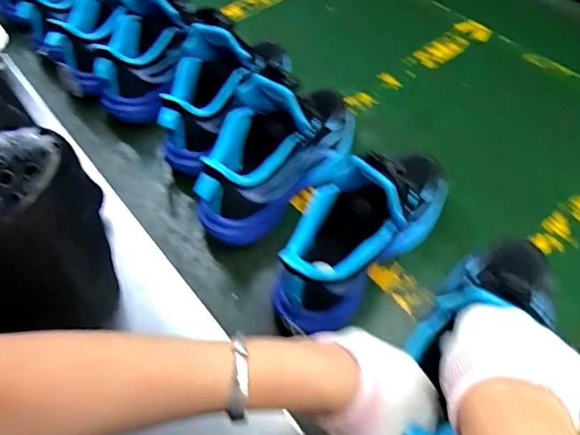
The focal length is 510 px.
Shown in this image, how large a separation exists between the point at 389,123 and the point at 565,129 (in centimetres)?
25.3

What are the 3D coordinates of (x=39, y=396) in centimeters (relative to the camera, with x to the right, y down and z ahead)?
(-13.8, 9.8, 28.3)

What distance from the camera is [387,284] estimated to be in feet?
1.798

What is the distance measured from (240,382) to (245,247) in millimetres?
287

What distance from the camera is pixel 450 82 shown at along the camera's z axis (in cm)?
72.2

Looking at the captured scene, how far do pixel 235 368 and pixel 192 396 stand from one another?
29 millimetres

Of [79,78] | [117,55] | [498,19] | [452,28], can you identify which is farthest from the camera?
[498,19]

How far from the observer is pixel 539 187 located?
0.754m

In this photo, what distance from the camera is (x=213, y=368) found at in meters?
0.310

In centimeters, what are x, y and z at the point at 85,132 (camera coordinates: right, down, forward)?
(-29.0, -12.0, 70.9)

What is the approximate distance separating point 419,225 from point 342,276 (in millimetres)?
144

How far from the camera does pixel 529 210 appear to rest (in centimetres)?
76.0

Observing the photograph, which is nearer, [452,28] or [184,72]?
[184,72]

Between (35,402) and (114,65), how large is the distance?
46.8 cm

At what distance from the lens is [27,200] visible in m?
0.349

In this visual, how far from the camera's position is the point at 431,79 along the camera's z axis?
73.8cm

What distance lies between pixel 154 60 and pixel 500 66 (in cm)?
48.1

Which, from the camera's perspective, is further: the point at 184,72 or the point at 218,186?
the point at 184,72

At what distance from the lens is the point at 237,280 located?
56.0 cm

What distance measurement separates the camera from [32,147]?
35.9 centimetres

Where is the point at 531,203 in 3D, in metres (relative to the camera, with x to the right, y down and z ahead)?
(0.348, -0.022, 0.758)

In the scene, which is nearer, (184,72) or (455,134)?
(184,72)

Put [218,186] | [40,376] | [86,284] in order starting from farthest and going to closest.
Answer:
[218,186]
[86,284]
[40,376]
